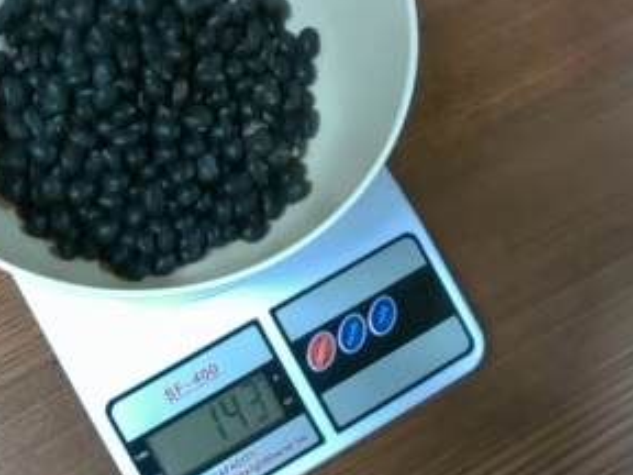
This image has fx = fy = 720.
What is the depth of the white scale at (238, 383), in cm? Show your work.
Physical size ~ 15.2 cm
Edge pixels: (90, 418), (427, 233)
Size in the image = sqrt((427 - 90)**2 + (418 - 233)**2) = 384 px
Distance from the camera = focal length * physical size / size in the image = 720 * 15.2 / 384 = 28.5 cm
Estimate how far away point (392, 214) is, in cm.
29.0
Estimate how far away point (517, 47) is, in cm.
33.2
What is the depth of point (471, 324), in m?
0.29
